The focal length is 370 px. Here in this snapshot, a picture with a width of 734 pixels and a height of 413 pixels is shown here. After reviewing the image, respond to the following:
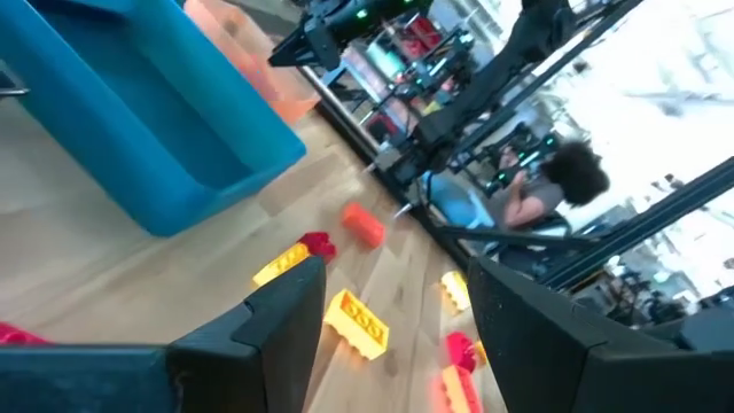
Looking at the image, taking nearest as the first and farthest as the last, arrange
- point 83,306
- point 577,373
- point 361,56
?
point 577,373 < point 83,306 < point 361,56

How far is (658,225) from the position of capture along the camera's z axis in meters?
0.615

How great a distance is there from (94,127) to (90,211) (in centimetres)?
5.6

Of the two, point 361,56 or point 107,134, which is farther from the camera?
point 361,56

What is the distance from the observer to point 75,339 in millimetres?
195

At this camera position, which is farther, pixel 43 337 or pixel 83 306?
pixel 83 306

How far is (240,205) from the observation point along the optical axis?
0.366 meters

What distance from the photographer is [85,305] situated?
0.208m

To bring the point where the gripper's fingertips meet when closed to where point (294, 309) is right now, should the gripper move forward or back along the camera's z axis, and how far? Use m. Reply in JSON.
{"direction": "back", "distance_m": 0.035}

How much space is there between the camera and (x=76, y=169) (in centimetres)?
25.8

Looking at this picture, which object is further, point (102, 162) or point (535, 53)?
point (535, 53)

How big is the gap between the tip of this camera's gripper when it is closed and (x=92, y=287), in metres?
0.206

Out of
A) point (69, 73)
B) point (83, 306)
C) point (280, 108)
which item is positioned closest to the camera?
point (83, 306)

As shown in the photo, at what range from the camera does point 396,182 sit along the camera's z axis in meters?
0.740

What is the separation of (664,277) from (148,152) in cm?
343.4

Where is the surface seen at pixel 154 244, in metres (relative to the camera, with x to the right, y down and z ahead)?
(-0.155, 0.025, 0.266)

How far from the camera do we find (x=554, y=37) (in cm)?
52.4

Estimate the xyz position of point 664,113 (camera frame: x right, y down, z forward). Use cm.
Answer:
(243.9, -80.3, 303.8)

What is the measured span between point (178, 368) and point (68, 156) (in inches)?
11.74

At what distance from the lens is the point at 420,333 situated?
1.547ft

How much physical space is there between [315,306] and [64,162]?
26.2 cm

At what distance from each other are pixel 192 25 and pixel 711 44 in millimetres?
3905

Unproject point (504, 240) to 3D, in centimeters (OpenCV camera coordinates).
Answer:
(26.4, 5.9, 73.0)

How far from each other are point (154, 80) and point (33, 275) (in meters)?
0.263

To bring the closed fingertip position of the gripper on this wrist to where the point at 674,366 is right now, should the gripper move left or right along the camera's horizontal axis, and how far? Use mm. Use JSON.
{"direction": "right", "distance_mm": 26}

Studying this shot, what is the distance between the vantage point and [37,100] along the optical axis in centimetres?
25.0

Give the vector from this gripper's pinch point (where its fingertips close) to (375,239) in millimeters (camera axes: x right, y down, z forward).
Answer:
(-2, 21, 410)
